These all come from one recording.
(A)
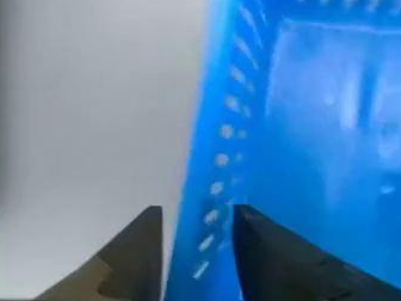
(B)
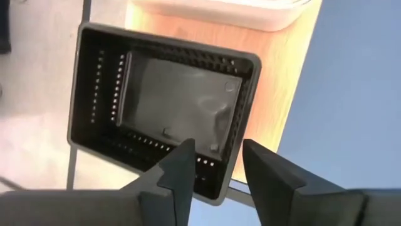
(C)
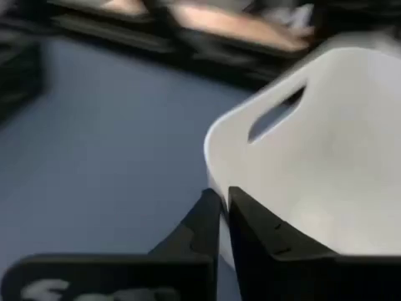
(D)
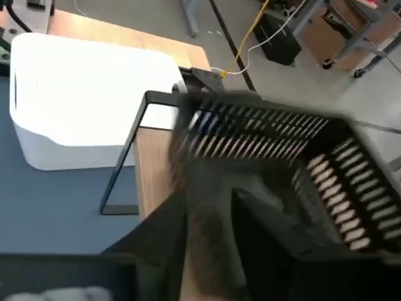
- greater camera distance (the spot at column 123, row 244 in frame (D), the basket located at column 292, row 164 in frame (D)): basket located at column 292, row 164 in frame (D)
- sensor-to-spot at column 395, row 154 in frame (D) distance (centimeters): 277.1
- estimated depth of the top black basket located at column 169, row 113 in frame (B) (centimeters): 21.7
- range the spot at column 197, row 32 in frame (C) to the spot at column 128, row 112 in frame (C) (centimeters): 11.1
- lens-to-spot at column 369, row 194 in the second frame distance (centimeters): 3.5
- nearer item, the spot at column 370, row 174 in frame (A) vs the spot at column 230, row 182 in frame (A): spot at column 230, row 182 in frame (A)
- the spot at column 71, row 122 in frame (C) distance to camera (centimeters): 22.8
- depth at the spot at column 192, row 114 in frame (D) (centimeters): 18.0
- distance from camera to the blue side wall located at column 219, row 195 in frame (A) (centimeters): 10.2
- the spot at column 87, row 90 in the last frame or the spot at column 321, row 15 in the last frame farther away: spot at column 321, row 15 in the last frame
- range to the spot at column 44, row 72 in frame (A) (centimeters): 15.0
